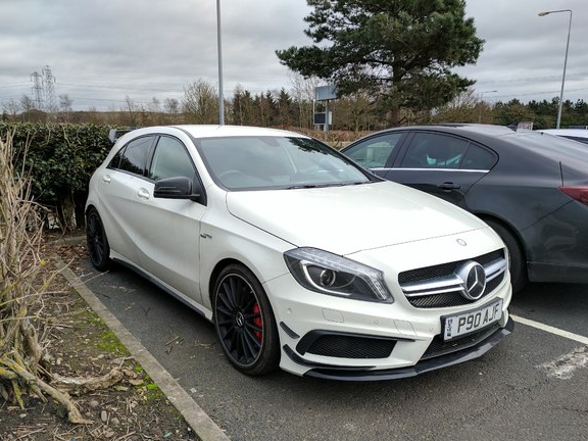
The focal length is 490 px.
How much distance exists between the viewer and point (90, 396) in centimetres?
266

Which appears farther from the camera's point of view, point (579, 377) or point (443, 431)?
point (579, 377)

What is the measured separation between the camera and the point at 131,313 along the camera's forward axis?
4117 mm

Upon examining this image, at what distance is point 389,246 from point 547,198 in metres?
1.94

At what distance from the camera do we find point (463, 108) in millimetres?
32735

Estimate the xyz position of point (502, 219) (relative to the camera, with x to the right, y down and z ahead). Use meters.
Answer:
(1.75, 0.00, 4.12)

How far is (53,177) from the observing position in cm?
669

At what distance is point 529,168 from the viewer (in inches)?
162

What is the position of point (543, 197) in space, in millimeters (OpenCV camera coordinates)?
(1982, -182, 3903)

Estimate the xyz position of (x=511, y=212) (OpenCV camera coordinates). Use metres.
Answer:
(1.80, -0.06, 4.05)

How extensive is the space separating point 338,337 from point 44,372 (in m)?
1.59

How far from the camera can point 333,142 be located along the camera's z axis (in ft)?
38.9

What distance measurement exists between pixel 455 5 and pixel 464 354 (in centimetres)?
2216

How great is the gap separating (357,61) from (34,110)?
16.0m

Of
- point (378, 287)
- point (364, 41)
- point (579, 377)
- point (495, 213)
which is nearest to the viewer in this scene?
point (378, 287)

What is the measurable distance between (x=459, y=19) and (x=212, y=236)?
823 inches

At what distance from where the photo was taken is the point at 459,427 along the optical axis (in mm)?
2550

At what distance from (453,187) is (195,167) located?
2395mm

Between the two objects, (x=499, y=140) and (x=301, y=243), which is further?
(x=499, y=140)

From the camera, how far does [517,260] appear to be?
402 centimetres

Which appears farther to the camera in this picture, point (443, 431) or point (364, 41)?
point (364, 41)

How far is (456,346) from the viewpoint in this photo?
2715 millimetres

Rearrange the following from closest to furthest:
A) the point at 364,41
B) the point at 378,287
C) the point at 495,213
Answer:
the point at 378,287 < the point at 495,213 < the point at 364,41
